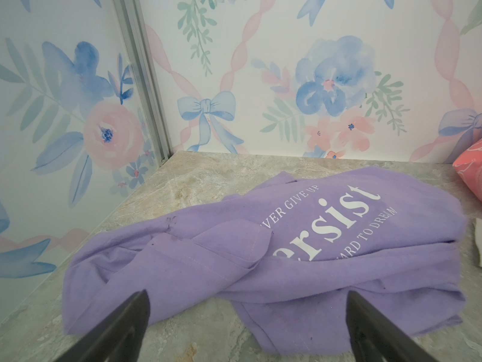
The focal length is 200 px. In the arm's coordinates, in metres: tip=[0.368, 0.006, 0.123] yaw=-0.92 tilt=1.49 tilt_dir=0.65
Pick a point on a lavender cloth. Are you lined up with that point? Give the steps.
Lavender cloth: pixel (277, 249)
Going straight down, the gripper lands: below the image
Gap right in the image ~ 0.034 m
Gap up in the image ~ 0.101 m
Image right, in the arm's axes = (cos(yaw), sin(yaw)) = (cos(-0.92), sin(-0.92)) = (0.606, -0.796)
Image up, in the arm's axes = (-sin(yaw), cos(yaw)) = (0.796, 0.606)
Move = gap right * image right + gap up * image up = 0.034 * (0.606, -0.796) + 0.101 * (0.796, 0.606) = (0.101, 0.034) m
Target = tip + move = (0.368, 0.006) + (0.101, 0.034) = (0.469, 0.040) m
Distance to move = sqrt(0.101**2 + 0.034**2) = 0.107 m
Lined up (within 0.02 m)? 0.107 >= 0.02, so no
